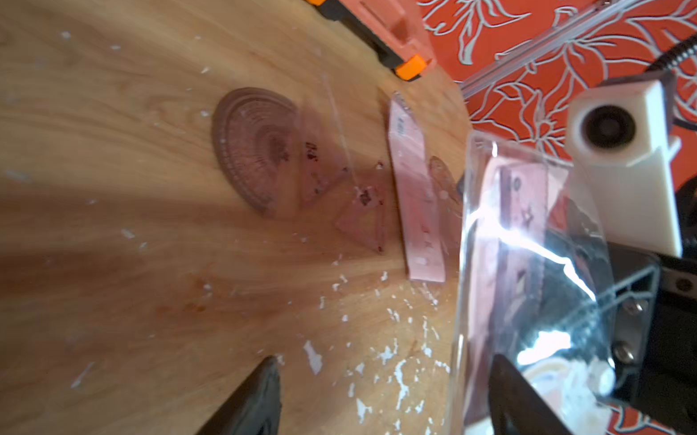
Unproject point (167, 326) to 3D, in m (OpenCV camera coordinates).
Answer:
(-0.080, 0.045, 0.149)

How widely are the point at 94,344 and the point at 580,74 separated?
0.924 metres

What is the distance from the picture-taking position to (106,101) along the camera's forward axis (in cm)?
15.7

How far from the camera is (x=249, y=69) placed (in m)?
0.230

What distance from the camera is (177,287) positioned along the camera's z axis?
0.156m

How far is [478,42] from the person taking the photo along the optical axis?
0.677 meters

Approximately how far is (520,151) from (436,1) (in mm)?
627

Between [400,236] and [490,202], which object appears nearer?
[490,202]

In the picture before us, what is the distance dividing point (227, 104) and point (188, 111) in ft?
0.091

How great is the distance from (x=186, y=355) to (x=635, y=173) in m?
0.223

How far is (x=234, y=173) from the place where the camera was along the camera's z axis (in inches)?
7.68

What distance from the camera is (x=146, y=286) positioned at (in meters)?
0.148

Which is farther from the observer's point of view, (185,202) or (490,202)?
(185,202)

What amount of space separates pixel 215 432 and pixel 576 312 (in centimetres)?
12.8

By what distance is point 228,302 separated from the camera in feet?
0.561

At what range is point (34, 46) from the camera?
143 millimetres

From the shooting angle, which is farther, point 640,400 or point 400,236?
point 400,236

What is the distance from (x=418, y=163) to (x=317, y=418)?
295mm

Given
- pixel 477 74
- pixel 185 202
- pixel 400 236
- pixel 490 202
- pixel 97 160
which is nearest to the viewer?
pixel 490 202

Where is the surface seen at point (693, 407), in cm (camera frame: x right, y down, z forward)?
(15.3, 7.9, 12.0)

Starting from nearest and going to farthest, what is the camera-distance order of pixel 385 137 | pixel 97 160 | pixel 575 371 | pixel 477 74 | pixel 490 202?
1. pixel 490 202
2. pixel 575 371
3. pixel 97 160
4. pixel 385 137
5. pixel 477 74

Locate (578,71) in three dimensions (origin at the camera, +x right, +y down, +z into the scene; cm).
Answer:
(56.4, -33.4, 65.6)

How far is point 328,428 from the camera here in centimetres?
19.2
